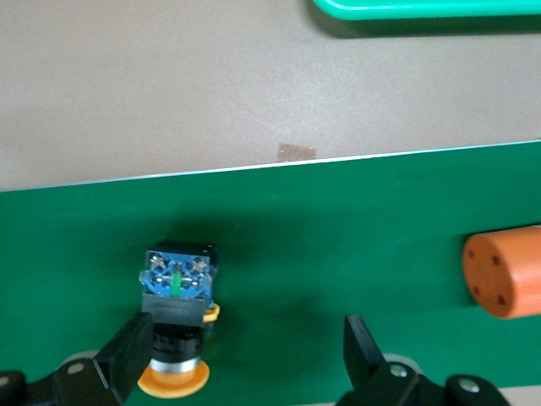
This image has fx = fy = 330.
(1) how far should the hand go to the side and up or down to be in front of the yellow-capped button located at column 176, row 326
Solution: Left 1.5in, down 0.0in.
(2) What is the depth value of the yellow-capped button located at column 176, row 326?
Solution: 6.4in.
